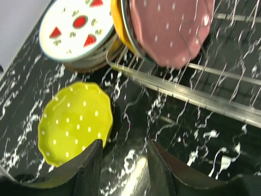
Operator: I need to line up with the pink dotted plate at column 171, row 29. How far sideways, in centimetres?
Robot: right: 7.3
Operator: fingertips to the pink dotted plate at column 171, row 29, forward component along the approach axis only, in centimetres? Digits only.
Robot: 21.7
